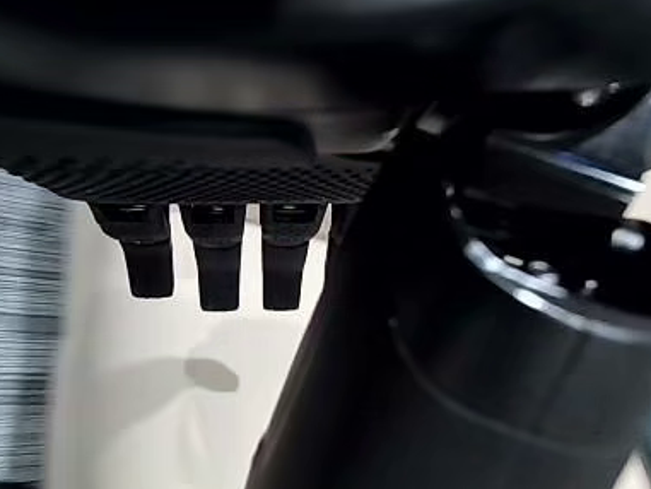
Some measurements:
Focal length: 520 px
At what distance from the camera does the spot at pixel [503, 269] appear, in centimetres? about 6.3 cm
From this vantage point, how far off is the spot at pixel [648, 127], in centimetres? about 7.0 cm
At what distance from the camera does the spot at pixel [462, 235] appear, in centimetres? about 6.6 cm
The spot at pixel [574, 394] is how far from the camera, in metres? about 0.063 m
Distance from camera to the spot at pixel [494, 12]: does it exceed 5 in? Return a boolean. false
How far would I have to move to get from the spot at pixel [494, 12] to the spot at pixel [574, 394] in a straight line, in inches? about 1.7 in
